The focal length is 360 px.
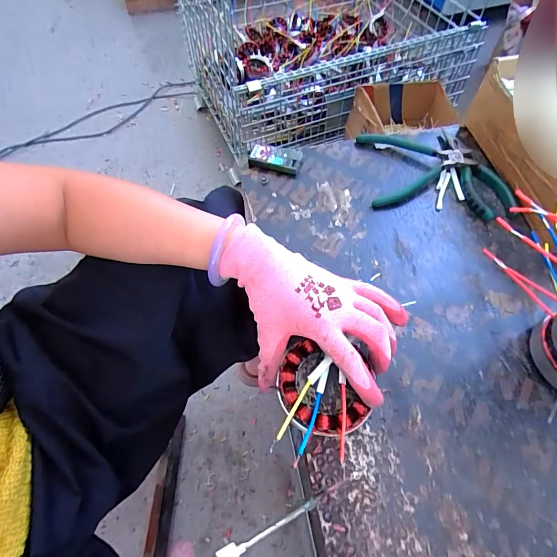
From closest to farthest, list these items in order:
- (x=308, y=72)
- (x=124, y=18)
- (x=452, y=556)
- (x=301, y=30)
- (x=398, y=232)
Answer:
(x=452, y=556) < (x=398, y=232) < (x=308, y=72) < (x=301, y=30) < (x=124, y=18)

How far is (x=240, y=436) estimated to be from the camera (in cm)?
83.7

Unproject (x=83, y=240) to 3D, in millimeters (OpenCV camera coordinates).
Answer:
(-185, -36, 337)

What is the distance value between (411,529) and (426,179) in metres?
0.38

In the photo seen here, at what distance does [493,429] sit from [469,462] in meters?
0.04

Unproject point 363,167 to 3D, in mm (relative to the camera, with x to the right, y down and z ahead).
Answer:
(113, -148, 474)

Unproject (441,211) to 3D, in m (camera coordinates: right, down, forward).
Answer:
(0.203, -0.084, 0.443)

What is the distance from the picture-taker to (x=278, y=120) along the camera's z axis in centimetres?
102.5

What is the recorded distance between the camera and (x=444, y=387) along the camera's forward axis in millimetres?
341

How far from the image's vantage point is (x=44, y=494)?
335 mm

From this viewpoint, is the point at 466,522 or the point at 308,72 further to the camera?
the point at 308,72

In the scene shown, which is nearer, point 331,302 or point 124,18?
point 331,302

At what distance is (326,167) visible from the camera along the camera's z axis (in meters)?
0.48

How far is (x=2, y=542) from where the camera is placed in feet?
0.98

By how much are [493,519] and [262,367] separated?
0.23 m

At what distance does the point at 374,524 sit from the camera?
0.940 feet

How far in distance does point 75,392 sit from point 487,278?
1.512ft

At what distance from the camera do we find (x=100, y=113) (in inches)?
57.34

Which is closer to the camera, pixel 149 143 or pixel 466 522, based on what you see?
pixel 466 522

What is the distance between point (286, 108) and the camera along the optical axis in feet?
3.32

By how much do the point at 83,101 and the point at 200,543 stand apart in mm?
1668

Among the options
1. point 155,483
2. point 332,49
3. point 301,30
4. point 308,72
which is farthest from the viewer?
point 301,30

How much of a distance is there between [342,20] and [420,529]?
1.59 meters
